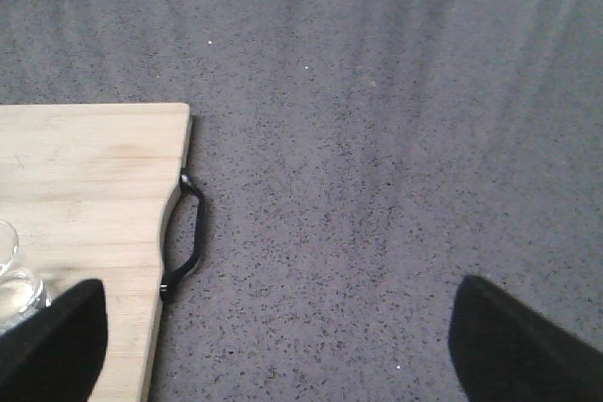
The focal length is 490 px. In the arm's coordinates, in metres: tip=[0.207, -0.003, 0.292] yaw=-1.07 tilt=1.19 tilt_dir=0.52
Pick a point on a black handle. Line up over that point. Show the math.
Black handle: pixel (171, 278)
Where the gripper would land: below the picture
Offset right in the picture ≈ -0.081 m
Offset up in the picture ≈ 0.125 m
Picture right, in the arm's axes = (cos(yaw), sin(yaw)) = (cos(-1.07), sin(-1.07)) = (0.480, -0.877)
Picture up, in the arm's axes = (-sin(yaw), cos(yaw)) = (0.877, 0.480)
Move = offset right * picture right + offset up * picture up = -0.081 * (0.480, -0.877) + 0.125 * (0.877, 0.480) = (0.071, 0.131) m
Goal = tip + move = (0.207, -0.003) + (0.071, 0.131) = (0.278, 0.128) m
Length of the move = sqrt(0.071^2 + 0.131^2) = 0.149 m
Lined up already (within 0.02 m)? 0.149 >= 0.02, so no
